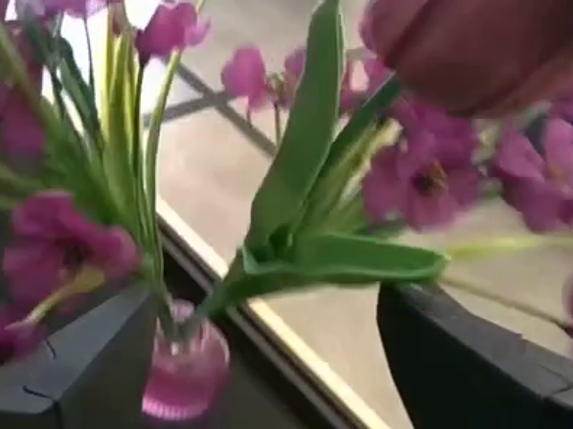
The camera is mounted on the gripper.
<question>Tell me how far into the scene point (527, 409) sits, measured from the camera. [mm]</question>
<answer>66 millimetres</answer>
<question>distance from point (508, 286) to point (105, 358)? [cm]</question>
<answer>180.6 centimetres</answer>
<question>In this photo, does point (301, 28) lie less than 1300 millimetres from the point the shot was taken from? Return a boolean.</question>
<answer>false</answer>
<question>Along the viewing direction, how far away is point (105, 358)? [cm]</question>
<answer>6.8 centimetres</answer>
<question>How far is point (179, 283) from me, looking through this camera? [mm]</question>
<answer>356 millimetres</answer>
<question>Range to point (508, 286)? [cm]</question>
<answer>168.3 centimetres</answer>
